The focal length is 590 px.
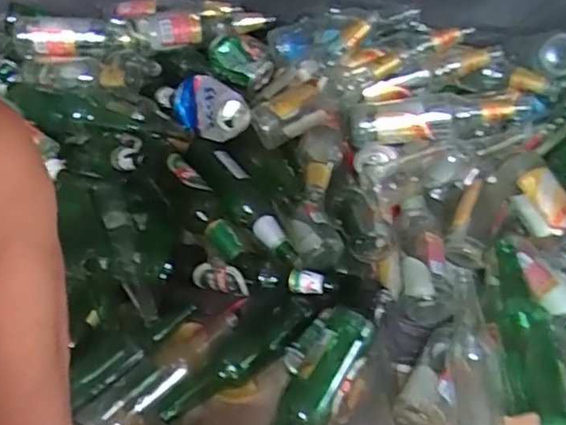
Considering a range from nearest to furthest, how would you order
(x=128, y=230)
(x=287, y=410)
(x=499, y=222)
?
(x=287, y=410)
(x=499, y=222)
(x=128, y=230)

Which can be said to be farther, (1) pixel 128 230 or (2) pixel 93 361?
(1) pixel 128 230

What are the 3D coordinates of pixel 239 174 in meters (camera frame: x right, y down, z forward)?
(-0.072, -0.062, 0.963)

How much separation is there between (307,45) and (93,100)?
0.374m

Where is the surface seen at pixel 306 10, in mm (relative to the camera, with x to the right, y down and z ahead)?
(42, -372, 1090)

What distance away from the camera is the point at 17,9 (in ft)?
3.560

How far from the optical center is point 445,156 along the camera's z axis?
950 mm

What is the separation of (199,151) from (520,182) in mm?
498

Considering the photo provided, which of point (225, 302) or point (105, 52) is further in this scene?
point (105, 52)

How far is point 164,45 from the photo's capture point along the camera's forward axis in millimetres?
997

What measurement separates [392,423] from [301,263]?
0.909 ft

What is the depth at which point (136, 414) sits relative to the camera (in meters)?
0.777

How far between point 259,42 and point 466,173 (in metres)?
0.427

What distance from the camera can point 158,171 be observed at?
987mm

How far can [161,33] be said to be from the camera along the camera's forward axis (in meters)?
0.984

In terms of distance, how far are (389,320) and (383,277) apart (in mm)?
68

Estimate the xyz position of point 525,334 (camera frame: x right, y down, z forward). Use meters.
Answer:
(0.311, 0.156, 0.764)

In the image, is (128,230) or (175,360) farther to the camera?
(128,230)

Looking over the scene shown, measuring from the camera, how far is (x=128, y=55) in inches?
40.31

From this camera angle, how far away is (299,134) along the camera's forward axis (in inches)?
37.57

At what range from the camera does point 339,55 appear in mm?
969

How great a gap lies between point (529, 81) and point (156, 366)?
28.56 inches

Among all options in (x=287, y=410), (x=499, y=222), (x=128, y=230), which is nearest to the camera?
(x=287, y=410)
